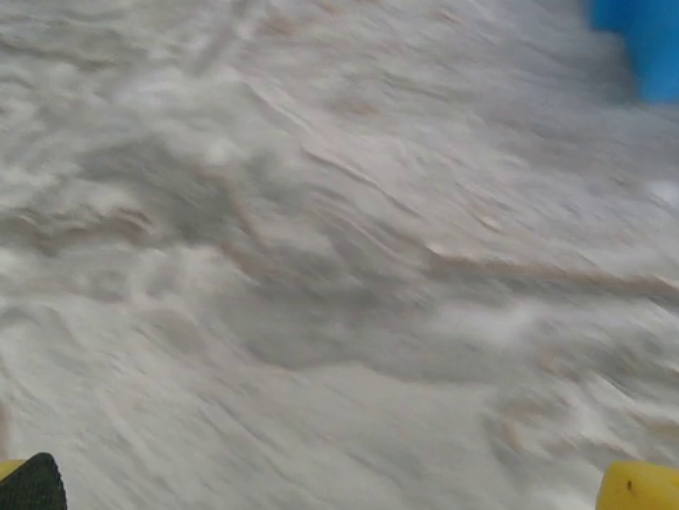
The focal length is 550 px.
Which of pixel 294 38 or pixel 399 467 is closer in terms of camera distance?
pixel 399 467

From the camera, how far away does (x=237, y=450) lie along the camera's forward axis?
0.593 ft

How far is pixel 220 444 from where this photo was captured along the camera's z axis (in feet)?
0.60

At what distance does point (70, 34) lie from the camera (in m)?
0.30

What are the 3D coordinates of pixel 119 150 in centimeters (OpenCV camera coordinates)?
(-10.3, -4.9, 25.4)

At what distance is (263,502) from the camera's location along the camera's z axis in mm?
171

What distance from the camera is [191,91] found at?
0.869 feet

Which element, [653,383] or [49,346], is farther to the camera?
[49,346]

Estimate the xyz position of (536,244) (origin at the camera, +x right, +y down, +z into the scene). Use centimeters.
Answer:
(7.0, -0.4, 20.0)

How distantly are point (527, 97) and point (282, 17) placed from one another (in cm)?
12.7

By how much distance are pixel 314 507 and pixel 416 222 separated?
10.8cm

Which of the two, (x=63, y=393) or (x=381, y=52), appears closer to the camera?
(x=63, y=393)

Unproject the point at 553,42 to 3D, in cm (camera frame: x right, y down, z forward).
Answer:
(9.1, -9.0, 24.2)

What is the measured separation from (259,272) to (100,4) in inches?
8.09

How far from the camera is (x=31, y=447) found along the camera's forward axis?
19.2cm

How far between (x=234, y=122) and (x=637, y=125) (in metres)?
0.17

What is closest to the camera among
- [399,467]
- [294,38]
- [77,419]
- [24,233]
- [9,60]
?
[399,467]

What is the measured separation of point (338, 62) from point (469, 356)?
15.0 cm

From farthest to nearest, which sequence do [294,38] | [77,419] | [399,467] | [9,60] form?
[9,60]
[294,38]
[77,419]
[399,467]

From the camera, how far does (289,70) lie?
0.854 ft

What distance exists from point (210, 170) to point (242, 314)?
72mm

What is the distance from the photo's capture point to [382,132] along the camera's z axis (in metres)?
0.23

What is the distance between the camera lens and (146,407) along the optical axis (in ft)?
0.63
